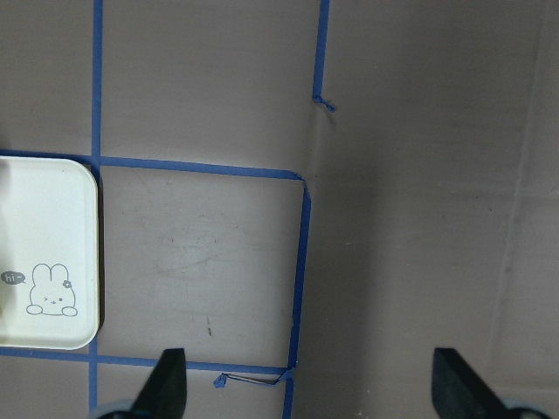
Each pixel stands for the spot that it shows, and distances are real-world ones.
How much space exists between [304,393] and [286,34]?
419mm

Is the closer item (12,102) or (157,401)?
(157,401)

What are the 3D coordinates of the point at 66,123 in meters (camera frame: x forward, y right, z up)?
(0.445, -0.236, 0.097)

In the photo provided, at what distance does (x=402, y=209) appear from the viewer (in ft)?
1.521

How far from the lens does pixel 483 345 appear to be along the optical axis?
0.490 metres

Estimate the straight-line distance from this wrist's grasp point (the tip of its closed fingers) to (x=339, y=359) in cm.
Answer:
35.7

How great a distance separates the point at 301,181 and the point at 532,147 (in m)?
0.262

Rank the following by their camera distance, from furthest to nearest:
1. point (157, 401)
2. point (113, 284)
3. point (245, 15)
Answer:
point (113, 284), point (245, 15), point (157, 401)

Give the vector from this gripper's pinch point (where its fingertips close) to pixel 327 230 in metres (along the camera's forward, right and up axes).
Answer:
(0.306, 0.041, 0.035)

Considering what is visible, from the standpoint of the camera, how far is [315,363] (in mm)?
492

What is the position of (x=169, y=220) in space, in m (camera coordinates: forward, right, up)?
(0.463, -0.128, -0.010)

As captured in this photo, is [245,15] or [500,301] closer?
[245,15]

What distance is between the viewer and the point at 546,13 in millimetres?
434

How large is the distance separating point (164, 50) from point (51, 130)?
0.505 ft

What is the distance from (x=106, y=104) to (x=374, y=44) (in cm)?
29.7

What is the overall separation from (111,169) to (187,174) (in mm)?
85

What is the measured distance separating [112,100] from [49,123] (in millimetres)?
75

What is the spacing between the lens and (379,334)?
19.16 inches

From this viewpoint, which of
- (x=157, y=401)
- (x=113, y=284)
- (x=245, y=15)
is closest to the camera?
(x=157, y=401)

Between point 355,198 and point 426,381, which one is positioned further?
point 426,381

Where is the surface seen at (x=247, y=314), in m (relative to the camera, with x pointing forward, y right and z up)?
(0.481, -0.041, -0.123)

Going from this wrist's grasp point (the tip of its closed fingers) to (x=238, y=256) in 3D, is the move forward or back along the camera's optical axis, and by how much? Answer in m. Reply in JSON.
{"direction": "forward", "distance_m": 0.310}

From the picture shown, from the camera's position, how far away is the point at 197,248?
1.536 feet

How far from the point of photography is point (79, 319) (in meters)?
0.479

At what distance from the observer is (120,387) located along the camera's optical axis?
49.4 centimetres

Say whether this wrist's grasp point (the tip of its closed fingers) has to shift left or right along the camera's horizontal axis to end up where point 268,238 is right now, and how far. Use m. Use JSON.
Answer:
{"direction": "left", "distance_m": 0.028}

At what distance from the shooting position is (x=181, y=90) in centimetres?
44.1
